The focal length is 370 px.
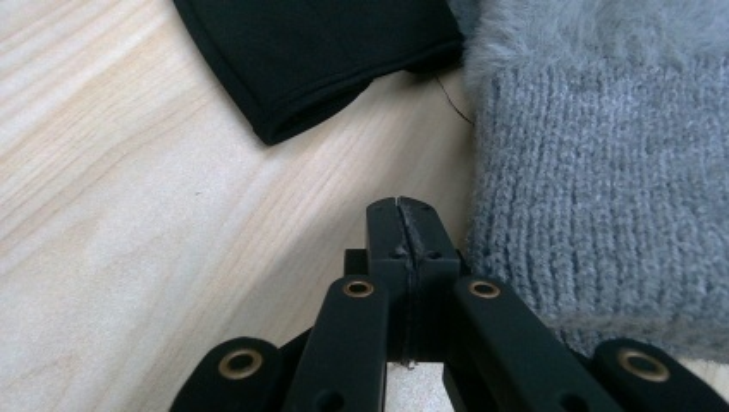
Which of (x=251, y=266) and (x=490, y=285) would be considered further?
(x=251, y=266)

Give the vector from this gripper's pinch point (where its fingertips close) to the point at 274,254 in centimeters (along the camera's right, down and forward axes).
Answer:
(-3.8, 0.8, 0.3)

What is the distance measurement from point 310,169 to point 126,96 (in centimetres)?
6.4

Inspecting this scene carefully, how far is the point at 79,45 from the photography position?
0.123m

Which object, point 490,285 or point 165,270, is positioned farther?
point 165,270

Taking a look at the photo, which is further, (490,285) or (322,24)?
(322,24)

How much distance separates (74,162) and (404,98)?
11.2 centimetres

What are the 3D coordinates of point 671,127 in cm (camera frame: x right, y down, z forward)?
(8.9, -2.3, 10.8)

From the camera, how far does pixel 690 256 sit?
0.304 feet

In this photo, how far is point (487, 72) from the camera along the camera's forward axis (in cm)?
12.1

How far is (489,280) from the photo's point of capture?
6.9cm

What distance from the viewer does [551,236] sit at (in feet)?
0.335

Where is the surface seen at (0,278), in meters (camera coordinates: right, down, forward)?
(-0.097, 0.019, 0.099)

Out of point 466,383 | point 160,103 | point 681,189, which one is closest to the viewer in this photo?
point 466,383

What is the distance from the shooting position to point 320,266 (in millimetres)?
119

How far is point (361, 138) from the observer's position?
13.6 cm

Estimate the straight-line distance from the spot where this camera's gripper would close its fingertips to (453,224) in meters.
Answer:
0.030

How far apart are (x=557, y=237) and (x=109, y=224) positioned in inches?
5.03

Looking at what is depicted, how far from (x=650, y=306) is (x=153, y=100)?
157mm

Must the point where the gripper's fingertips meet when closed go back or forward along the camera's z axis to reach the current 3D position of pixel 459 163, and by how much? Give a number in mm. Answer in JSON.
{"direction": "forward", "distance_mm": 29}

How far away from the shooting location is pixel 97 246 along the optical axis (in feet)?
0.348

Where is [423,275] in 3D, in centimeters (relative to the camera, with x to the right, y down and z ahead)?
(1.2, 1.4, 7.6)

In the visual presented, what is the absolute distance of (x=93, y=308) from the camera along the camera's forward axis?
0.101 m

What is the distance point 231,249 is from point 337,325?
0.065m

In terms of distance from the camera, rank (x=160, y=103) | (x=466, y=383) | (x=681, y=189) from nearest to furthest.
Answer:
(x=466, y=383), (x=681, y=189), (x=160, y=103)

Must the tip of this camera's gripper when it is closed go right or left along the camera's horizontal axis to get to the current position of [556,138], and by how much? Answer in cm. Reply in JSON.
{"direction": "right", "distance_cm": 4.7}

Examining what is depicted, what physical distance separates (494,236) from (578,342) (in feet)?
0.105
